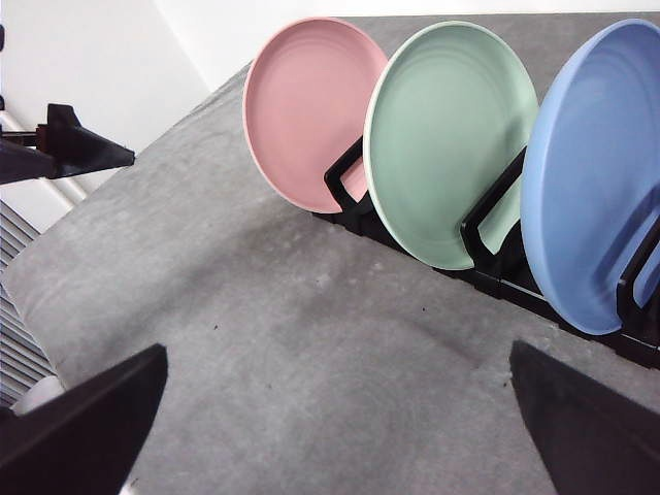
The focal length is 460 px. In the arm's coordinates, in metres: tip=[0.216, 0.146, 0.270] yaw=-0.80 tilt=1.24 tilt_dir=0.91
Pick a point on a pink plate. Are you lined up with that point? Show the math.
Pink plate: pixel (309, 103)
Spot straight below the gripper: below the picture
Error right in the picture ≈ -0.075 m
Error up in the picture ≈ 0.413 m
Picture right, in the arm's axes = (cos(yaw), sin(yaw)) = (cos(-0.80), sin(-0.80)) = (0.697, -0.717)
Picture up, in the arm's axes = (-sin(yaw), cos(yaw)) = (0.717, 0.697)
Move = error right × picture right + error up × picture up = -0.075 × (0.697, -0.717) + 0.413 × (0.717, 0.697) = (0.244, 0.342) m
Target = tip + move = (0.216, 0.146) + (0.244, 0.342) = (0.460, 0.488) m
Distance to move = √(0.244² + 0.342²) = 0.420 m
Lined up (within 0.02 m)? 0.420 ≥ 0.02, so no
